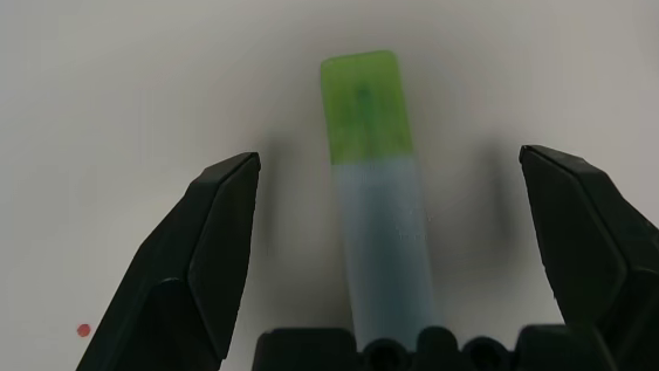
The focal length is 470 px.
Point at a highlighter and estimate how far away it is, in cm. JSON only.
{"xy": [377, 193], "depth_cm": 13.8}
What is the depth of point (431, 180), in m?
0.148
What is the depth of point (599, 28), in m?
0.152
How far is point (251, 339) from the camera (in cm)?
14.3
